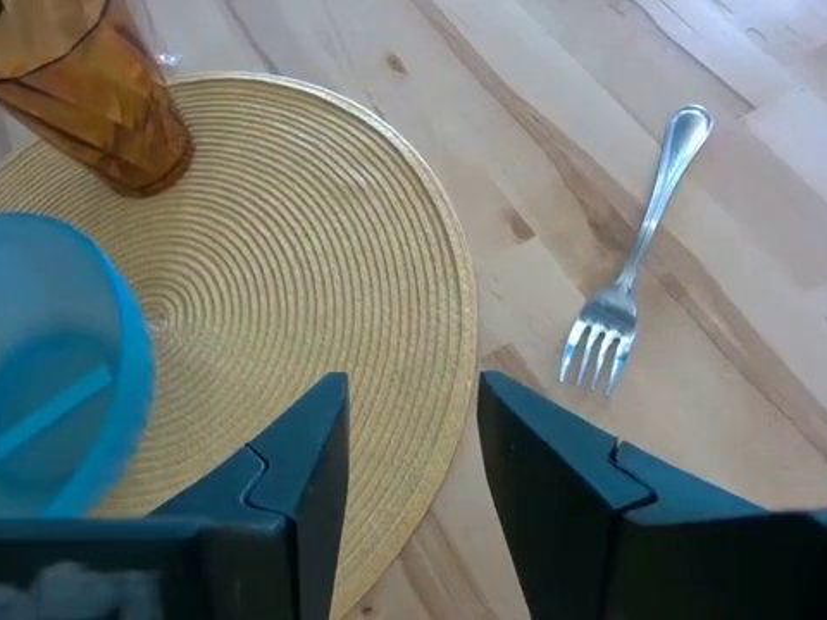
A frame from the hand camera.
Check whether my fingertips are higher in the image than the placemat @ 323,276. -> no
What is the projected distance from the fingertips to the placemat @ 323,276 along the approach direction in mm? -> 201 mm
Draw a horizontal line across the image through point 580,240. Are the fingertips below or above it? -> below
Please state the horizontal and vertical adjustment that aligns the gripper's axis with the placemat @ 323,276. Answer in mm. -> 39 mm left and 37 mm down
